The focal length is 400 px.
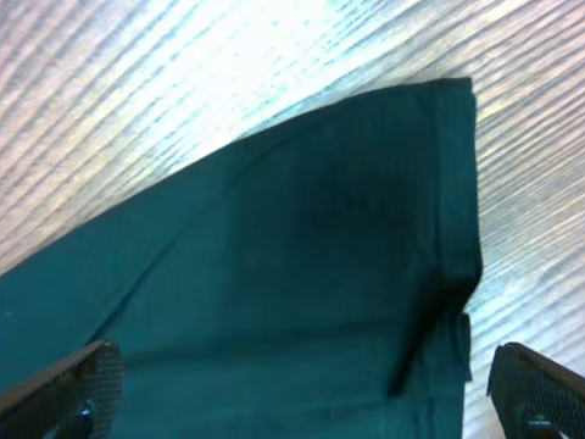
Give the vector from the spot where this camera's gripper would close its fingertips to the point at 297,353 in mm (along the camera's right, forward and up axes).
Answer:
(0, 149, -48)

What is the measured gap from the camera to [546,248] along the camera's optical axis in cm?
21.5

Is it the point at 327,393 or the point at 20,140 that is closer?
the point at 20,140

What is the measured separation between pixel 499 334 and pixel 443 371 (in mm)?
40

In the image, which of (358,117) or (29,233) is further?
(29,233)

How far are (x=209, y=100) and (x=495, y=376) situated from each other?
178mm

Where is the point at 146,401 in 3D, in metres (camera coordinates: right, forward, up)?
(-0.095, 0.261, -0.119)

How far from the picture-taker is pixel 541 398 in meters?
0.074

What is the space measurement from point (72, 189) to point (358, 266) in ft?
0.552

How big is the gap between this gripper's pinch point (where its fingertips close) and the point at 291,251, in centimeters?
13.2

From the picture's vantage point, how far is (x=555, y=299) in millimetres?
223

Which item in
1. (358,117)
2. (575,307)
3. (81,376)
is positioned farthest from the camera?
(575,307)

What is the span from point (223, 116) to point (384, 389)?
0.191 meters

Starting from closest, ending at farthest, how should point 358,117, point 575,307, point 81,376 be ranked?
1. point 81,376
2. point 358,117
3. point 575,307

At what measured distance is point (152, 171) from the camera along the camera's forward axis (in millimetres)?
220

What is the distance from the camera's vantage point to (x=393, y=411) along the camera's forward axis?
25.2cm

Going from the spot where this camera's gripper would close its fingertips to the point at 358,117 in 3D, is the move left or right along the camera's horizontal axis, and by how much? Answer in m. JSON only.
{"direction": "right", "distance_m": 0.031}

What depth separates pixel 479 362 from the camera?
0.238 metres

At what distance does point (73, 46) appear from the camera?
0.674ft

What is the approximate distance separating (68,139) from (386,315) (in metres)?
0.205

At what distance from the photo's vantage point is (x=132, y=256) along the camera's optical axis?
234mm

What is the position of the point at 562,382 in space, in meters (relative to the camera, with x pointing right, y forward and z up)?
(0.049, 0.069, -0.029)

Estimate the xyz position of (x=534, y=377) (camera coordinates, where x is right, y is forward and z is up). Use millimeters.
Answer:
(48, 77, -32)

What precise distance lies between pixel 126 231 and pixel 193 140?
0.066 meters

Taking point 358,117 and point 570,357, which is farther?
point 570,357

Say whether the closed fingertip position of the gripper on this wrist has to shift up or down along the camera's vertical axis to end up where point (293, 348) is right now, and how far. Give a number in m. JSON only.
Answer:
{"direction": "down", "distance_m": 0.044}

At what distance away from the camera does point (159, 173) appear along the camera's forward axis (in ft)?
0.723
